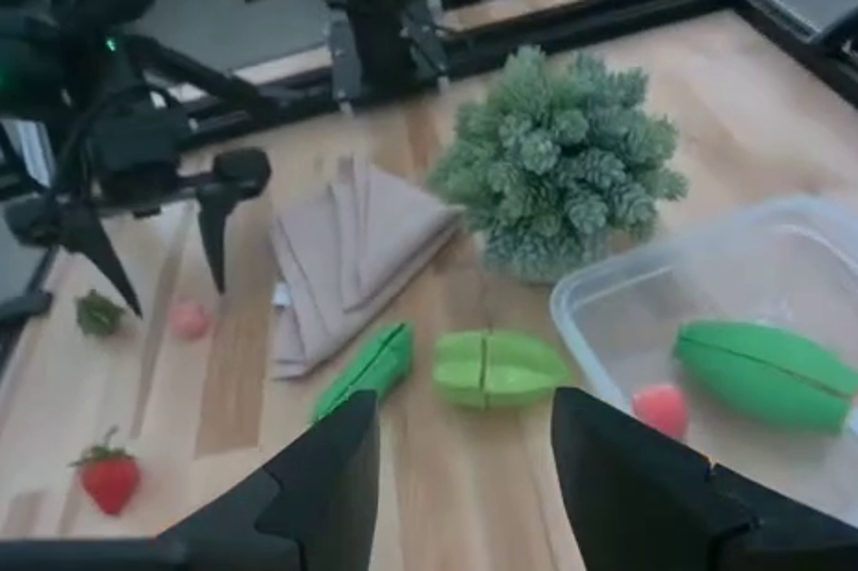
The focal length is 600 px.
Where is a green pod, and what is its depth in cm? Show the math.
Pixel: (769, 373)
Edges: (751, 414), (781, 330)
Size in pixels = √((781 - 751)² + (414 - 330)²) = 89 px
True size ≈ 4.5 cm
Depth = focal length · true size / size in pixels = 600 · 4.5 / 89 = 30.3 cm
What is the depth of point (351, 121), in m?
0.637
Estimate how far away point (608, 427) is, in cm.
8.7
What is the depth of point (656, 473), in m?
0.072
